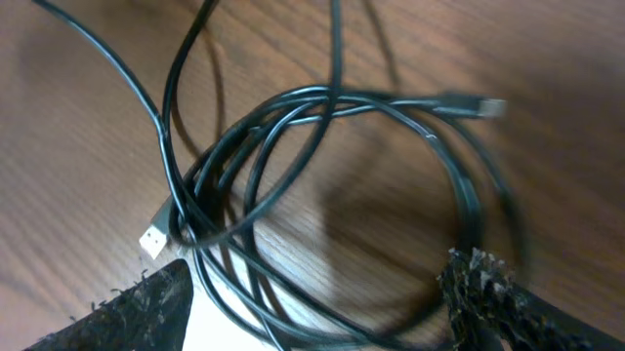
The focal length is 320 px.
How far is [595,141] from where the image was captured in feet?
0.52

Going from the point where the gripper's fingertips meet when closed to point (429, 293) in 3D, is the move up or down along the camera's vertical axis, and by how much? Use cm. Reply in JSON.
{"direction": "down", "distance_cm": 2.4}

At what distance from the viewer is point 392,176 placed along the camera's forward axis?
16.9 cm

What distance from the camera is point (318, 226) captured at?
0.555 feet

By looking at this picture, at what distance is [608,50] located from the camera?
0.541ft

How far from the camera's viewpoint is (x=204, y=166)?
0.584 ft

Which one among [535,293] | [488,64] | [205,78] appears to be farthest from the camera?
[205,78]

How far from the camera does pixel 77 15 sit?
0.713 ft

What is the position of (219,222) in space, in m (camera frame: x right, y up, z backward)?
(-0.050, -0.027, -0.177)

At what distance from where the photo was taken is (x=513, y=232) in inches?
6.13

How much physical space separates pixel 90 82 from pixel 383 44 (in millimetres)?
188

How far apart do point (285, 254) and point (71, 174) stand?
5.70 inches

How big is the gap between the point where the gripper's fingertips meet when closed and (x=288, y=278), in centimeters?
7.5

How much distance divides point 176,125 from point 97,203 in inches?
2.64

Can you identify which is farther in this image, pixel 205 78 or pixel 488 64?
pixel 205 78

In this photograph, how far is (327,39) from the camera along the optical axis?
18.8 cm

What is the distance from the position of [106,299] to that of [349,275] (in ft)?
0.45

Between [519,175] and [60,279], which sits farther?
[60,279]

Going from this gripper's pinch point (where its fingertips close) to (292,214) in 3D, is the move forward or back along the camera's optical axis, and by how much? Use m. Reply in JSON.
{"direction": "forward", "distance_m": 0.078}

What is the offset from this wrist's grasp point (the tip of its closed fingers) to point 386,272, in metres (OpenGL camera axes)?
(0.039, -0.015, -0.066)

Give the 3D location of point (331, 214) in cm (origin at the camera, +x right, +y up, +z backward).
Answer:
(1.2, -2.1, -16.9)

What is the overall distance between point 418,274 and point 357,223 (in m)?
0.04

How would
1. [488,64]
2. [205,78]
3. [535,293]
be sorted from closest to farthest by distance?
[535,293], [488,64], [205,78]

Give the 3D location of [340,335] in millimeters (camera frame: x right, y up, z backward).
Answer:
(15, -81, -157)

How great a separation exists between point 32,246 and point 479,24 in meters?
0.29

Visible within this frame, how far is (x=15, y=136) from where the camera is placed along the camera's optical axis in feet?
0.68
